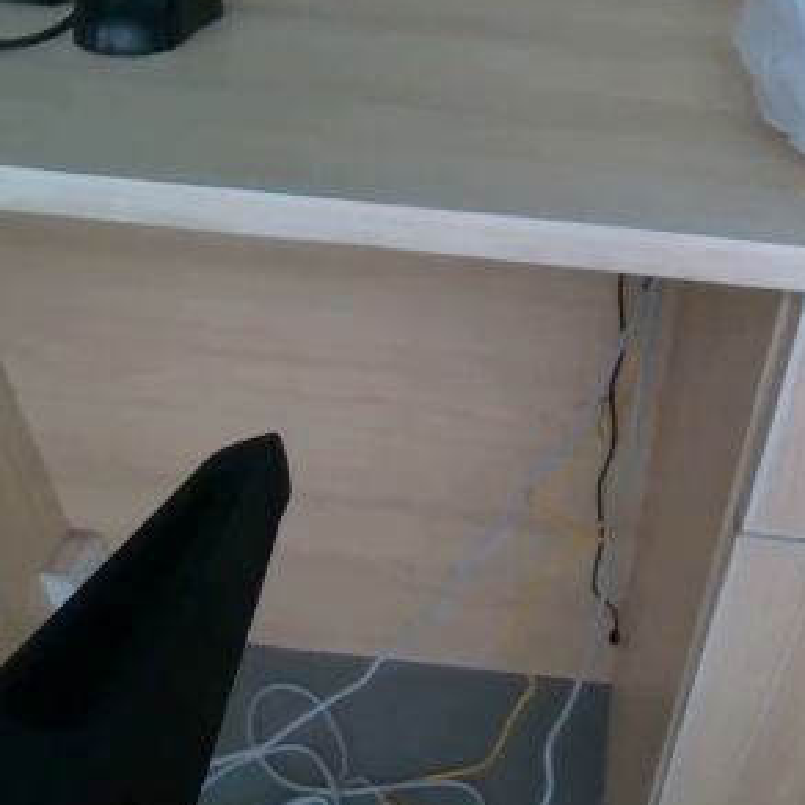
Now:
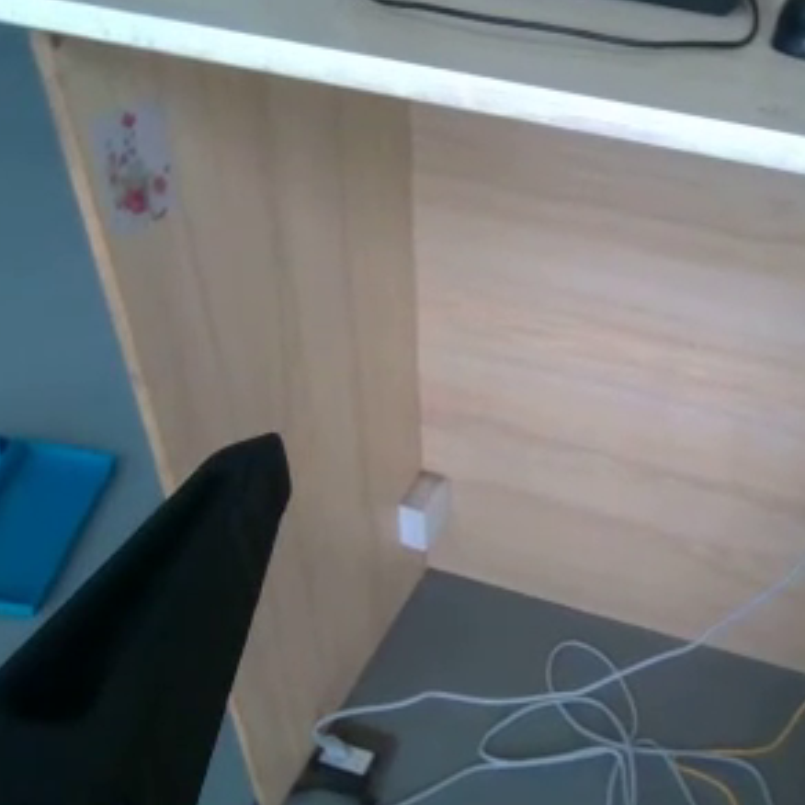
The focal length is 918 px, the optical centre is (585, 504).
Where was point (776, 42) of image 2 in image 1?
[77, 35]
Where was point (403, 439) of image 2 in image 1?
[24, 502]
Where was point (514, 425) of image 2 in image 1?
[148, 468]
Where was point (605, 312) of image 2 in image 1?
[201, 337]
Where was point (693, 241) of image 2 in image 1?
[266, 250]
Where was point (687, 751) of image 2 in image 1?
[402, 783]
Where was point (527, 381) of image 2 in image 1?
[146, 419]
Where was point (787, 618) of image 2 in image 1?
[491, 625]
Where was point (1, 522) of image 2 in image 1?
out of view
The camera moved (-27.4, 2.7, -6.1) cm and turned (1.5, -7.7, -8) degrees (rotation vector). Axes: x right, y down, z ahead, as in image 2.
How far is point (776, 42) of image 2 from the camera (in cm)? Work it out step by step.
In image 1: (77, 35)
Lens distortion: too large to triangulate
Depth by eye ≈ 55.2 cm
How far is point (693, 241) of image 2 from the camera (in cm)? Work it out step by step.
In image 1: (266, 250)
Lens distortion: small
Corrected for the turn = (266, 250) rotated by (-1.5, 7.7, 8) degrees = (435, 252)
Disparity in x = 435 - 693 = -258 px
Pixels from centre = 435 - 585 = -150 px
Depth = (focal length × move right - pixels from centre × move ahead) / disparity = (918 × (-27.4) - (-150) × (-6.1)) / (-258) = (-25153.2 - 915) / (-258) = -26068.2 / (-258) = 101.0 cm
